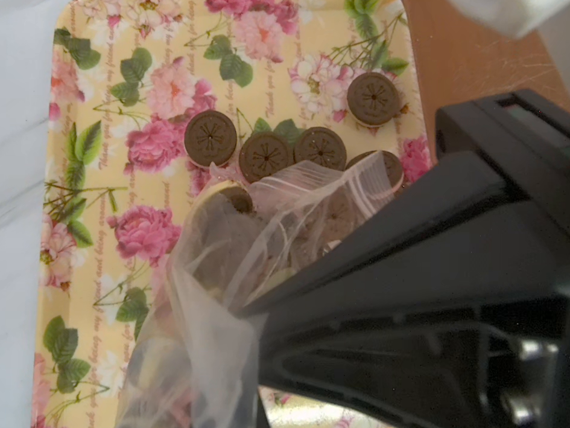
Q: Need depth of the surface at <90, 205> from the camera. Answer in inches.
A: 8.7
Q: please estimate depth for the floral tray located at <98, 60>
Answer in inches.
A: 9.1
Q: The surface at <49, 290> or the surface at <388, 70>: which one is nearer the camera?
A: surface at <49, 290>
